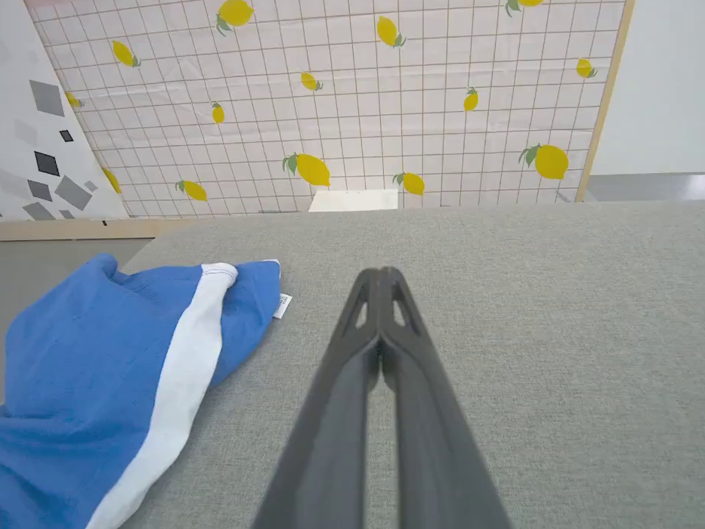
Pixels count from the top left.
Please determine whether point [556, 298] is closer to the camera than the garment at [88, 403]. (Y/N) N
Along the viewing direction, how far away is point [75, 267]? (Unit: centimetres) around 106.4 centimetres
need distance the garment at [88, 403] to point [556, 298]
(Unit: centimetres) around 32.9 centimetres
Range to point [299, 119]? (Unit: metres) around 0.861 metres
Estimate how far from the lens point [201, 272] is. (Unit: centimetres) around 29.9 centimetres
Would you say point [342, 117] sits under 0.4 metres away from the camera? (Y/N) N
